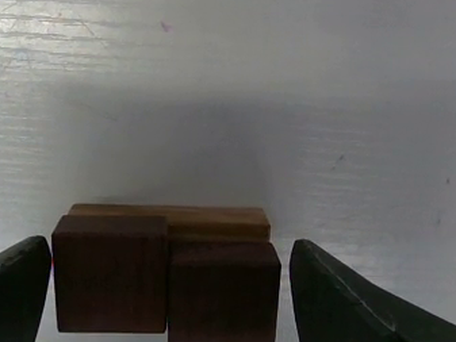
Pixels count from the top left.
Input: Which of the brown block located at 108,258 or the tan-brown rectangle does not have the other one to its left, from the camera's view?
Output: the brown block
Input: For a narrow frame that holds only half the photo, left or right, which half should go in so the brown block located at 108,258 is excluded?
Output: right
